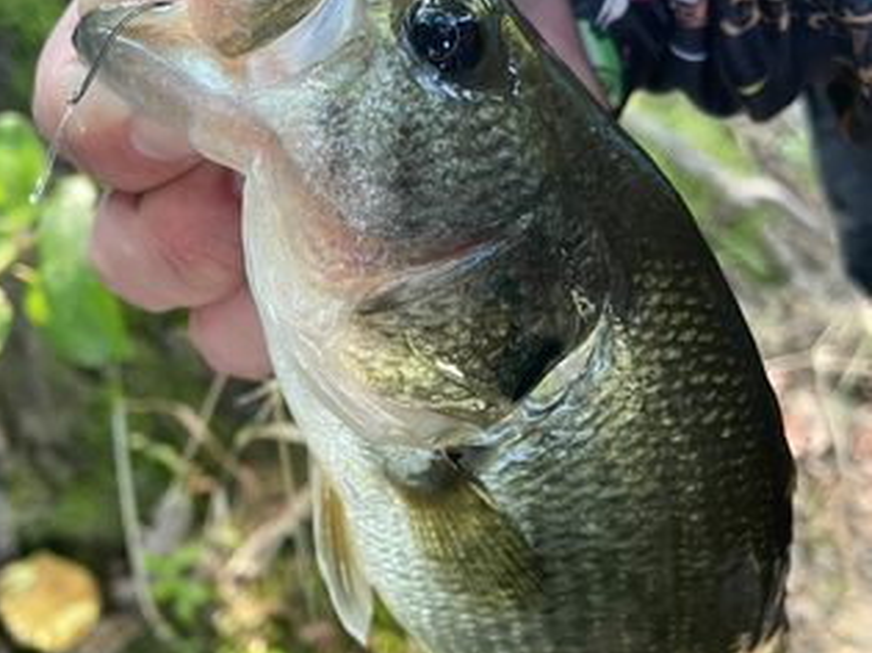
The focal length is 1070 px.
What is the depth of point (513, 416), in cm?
26.0
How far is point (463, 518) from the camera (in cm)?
27.4
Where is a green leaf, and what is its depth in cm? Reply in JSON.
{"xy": [73, 283], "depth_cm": 35.5}
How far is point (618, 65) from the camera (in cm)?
37.3
